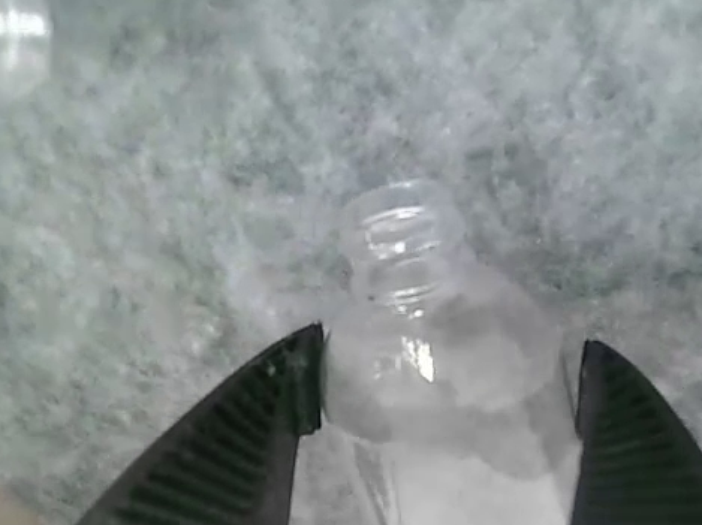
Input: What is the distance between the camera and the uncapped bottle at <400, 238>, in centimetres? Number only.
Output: 12.2
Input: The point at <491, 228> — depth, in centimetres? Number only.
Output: 12.5
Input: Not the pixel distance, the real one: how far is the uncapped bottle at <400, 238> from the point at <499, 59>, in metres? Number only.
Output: 0.036
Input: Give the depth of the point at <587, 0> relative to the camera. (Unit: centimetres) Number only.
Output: 10.5
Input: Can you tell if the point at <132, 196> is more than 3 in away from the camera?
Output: Yes
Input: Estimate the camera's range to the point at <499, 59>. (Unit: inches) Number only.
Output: 4.4
